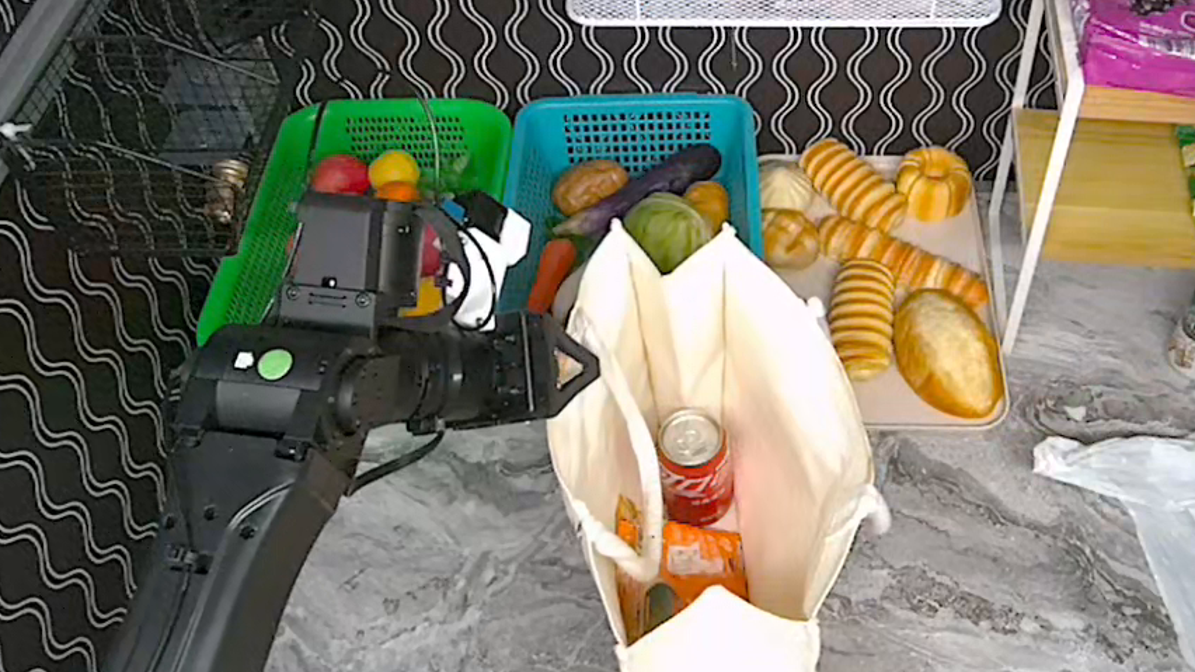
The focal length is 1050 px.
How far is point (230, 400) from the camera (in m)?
0.48
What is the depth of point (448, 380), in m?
0.60
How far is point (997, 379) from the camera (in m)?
1.04
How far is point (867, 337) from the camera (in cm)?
105.0
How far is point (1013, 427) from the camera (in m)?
1.03
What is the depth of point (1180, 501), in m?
0.94
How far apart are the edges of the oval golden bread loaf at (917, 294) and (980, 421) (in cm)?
14.1
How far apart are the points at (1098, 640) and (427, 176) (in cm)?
85.7
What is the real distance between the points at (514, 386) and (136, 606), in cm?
23.7
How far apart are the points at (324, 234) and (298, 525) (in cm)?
15.2
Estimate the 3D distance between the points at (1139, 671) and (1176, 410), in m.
0.28
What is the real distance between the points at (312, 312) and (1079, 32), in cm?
61.5
